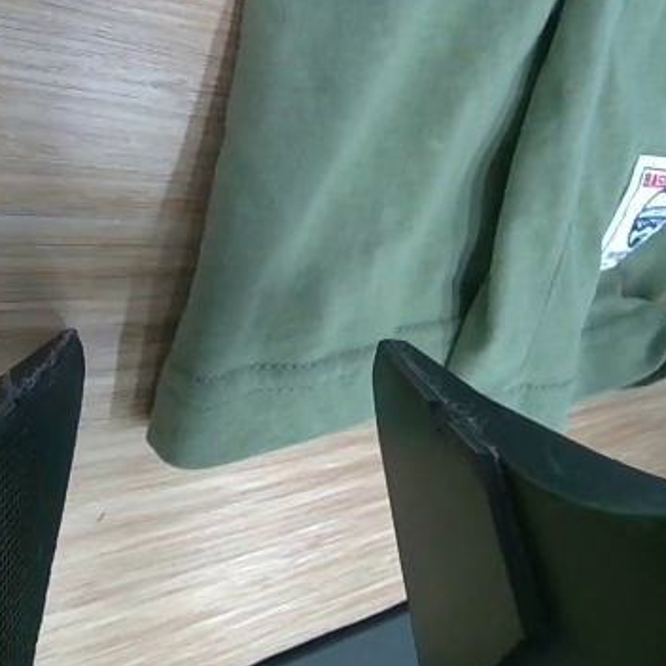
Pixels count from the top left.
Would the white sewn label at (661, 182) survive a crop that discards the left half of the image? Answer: Yes
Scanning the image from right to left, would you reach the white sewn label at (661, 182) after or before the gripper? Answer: Before
